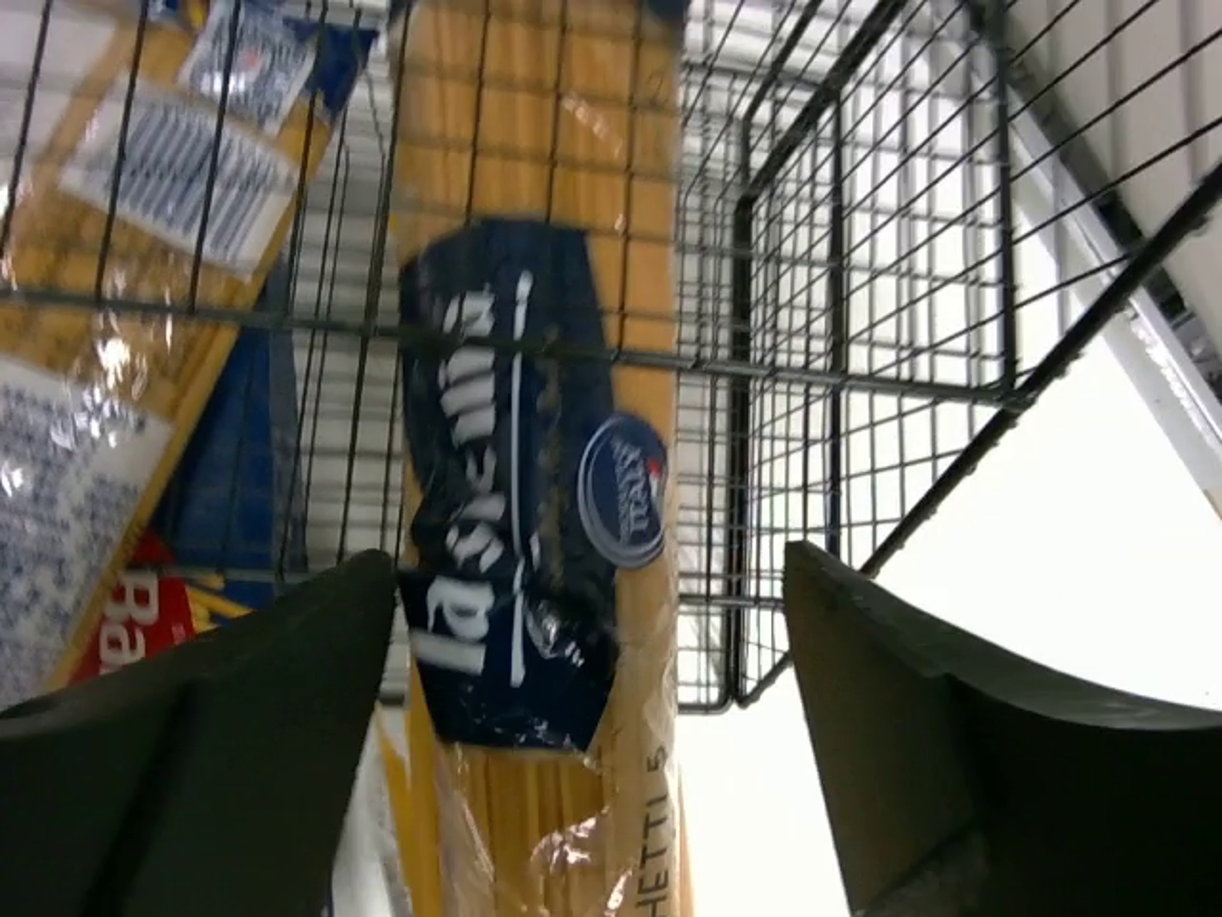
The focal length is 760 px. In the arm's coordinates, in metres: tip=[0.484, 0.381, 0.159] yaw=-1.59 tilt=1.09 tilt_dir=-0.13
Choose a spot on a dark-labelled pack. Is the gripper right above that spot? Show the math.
Dark-labelled pack: at (535, 575)
Spot straight below the gripper: (588, 561)
Gap right in the image ≈ -0.011 m
Gap up in the image ≈ -0.003 m
Image right, in the arm's axes = (cos(yaw), sin(yaw)) = (cos(-1.59), sin(-1.59)) = (-0.019, -1.000)
Image up, in the arm's axes = (-sin(yaw), cos(yaw)) = (1.000, -0.019)
Move = gap right × image right + gap up × image up = -0.011 × (-0.019, -1.000) + (-0.003) × (1.000, -0.019) = (-0.003, 0.011) m
Goal = tip + move = (0.484, 0.381) + (-0.003, 0.011) = (0.481, 0.392) m
Length of the move = √((-0.003)² + 0.011²) = 0.011 m
Lined up (within 0.02 m)? 0.011 < 0.02, so yes
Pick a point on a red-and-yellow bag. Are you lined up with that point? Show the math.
Red-and-yellow bag: at (144, 593)
Spot straight below the gripper: (588, 561)
Gap right in the image ≈ -0.108 m
Gap up in the image ≈ -0.003 m
Image right, in the arm's axes = (cos(yaw), sin(yaw)) = (cos(-1.59), sin(-1.59)) = (-0.019, -1.000)
Image up, in the arm's axes = (-sin(yaw), cos(yaw)) = (1.000, -0.019)
Move = gap right × image right + gap up × image up = -0.108 × (-0.019, -1.000) + (-0.003) × (1.000, -0.019) = (-0.001, 0.108) m
Goal = tip + move = (0.484, 0.381) + (-0.001, 0.108) = (0.483, 0.489) m
Length of the move = √((-0.001)² + 0.108²) = 0.108 m
Lined up (within 0.02 m)? 0.108 ≥ 0.02, so no
